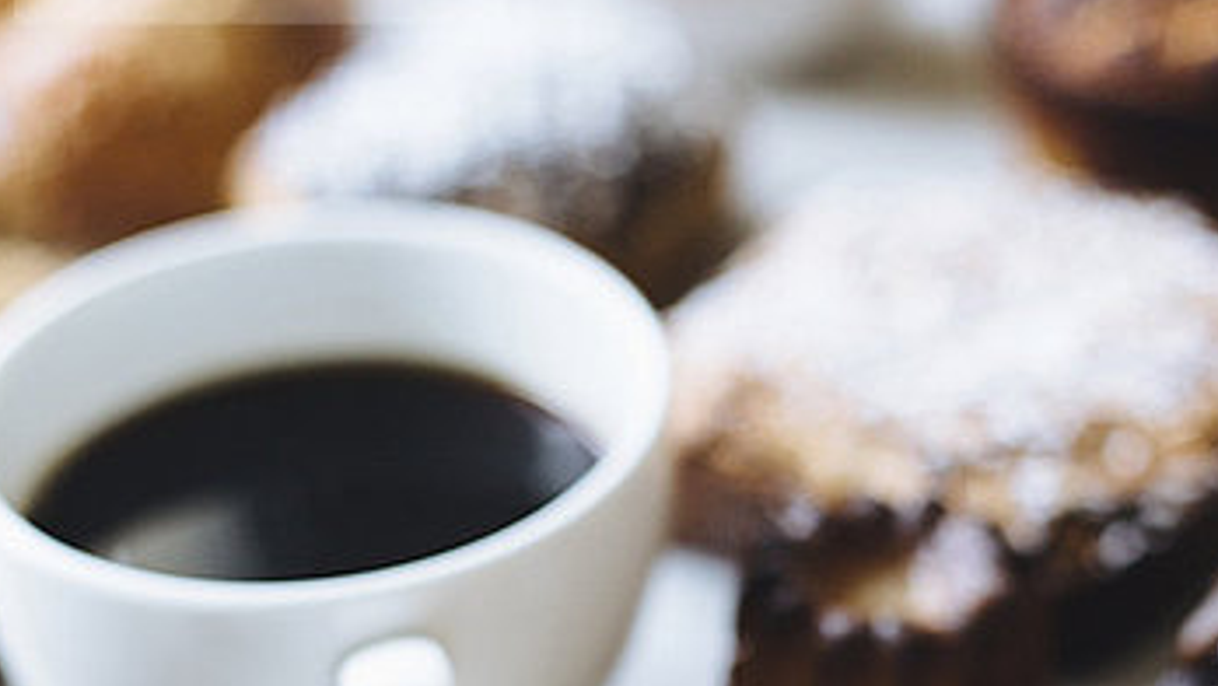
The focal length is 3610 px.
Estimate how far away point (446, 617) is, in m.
0.452
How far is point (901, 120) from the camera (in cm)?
64.8
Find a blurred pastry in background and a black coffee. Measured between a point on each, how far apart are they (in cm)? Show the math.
Blurred pastry in background: pixel (519, 124), depth ≈ 57.6 cm
Black coffee: pixel (309, 474), depth ≈ 48.8 cm
Difference in the image plane ≈ 6.9 cm
Depth difference = 57.6 - 48.8 = 8.8 cm
Straight-line distance = √(difference in the image plane² + depth difference²) = √(6.9² + 8.8²) = 11.2 cm
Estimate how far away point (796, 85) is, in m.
0.660
